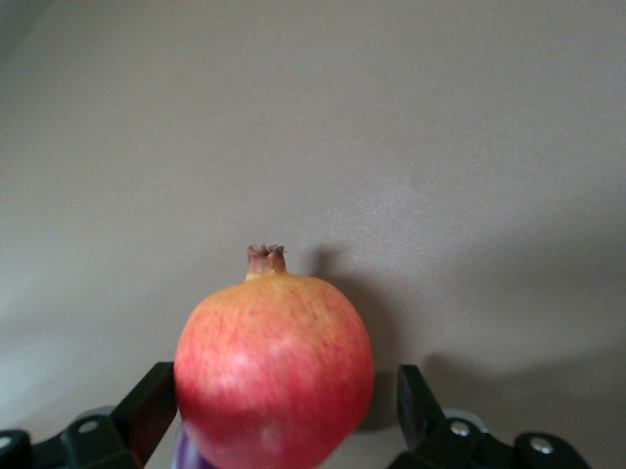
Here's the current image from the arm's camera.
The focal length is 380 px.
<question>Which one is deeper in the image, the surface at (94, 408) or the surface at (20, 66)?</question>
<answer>The surface at (20, 66).</answer>
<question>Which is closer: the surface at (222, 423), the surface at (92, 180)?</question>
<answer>The surface at (222, 423).</answer>
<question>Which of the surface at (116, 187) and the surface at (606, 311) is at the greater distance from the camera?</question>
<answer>The surface at (116, 187).</answer>
